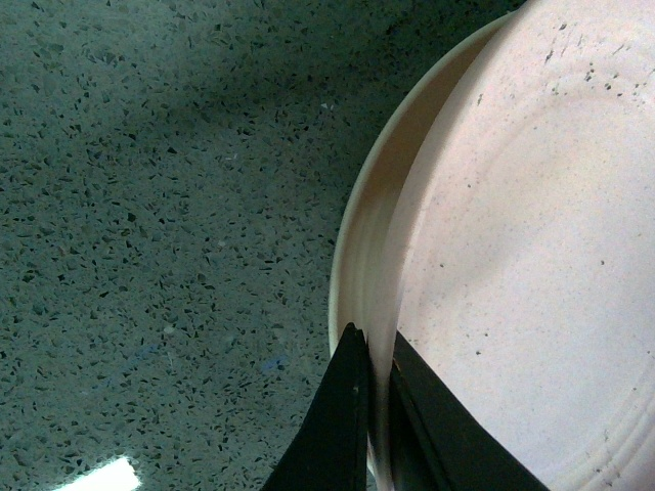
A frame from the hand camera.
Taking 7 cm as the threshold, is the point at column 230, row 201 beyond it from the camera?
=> yes
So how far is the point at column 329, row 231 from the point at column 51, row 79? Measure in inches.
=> About 4.0 in, straight-line.
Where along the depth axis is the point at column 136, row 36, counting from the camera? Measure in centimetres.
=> Looks like 12.9 cm.
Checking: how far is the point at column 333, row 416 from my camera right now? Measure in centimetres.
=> About 6.8 cm from the camera.
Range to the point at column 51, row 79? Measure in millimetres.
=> Depth: 123 mm.
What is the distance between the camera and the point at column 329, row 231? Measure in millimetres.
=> It's 156 mm away.
